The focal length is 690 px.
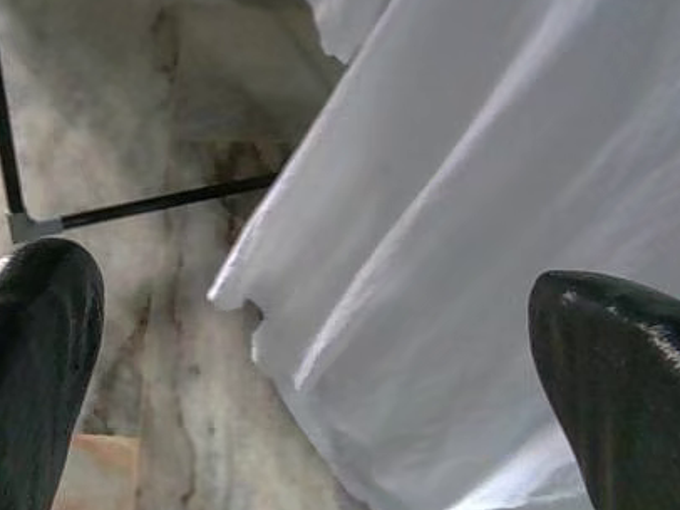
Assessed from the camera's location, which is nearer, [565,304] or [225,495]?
[565,304]

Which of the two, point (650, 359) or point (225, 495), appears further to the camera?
point (225, 495)

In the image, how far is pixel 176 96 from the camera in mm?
1048

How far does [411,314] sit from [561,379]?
1.647 feet

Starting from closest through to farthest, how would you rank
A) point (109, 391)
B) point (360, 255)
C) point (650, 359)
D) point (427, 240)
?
1. point (650, 359)
2. point (427, 240)
3. point (360, 255)
4. point (109, 391)

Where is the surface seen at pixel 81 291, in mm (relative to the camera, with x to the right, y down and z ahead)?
(-34, 5, 88)

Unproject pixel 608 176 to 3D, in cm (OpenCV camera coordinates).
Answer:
(15.5, -4.5, 41.0)

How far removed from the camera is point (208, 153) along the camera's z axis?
3.314 feet

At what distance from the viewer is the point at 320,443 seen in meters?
0.824

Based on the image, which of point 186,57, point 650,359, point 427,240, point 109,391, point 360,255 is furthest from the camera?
point 186,57

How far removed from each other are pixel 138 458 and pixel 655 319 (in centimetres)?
75.5

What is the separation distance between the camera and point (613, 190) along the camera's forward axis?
41.0 centimetres

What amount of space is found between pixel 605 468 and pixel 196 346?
0.792 metres

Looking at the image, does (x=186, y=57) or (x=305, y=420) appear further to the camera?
(x=186, y=57)

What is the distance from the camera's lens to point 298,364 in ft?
2.613

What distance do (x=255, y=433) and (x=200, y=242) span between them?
0.880 ft

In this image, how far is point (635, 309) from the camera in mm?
80

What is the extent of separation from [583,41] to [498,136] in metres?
0.082

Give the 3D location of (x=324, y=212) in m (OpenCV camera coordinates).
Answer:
(-0.015, -0.041, 0.666)

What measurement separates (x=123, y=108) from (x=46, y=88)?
0.115 meters

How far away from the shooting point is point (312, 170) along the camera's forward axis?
64.2 centimetres

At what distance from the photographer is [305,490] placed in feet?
2.623

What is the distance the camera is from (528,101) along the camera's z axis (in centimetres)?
43.0
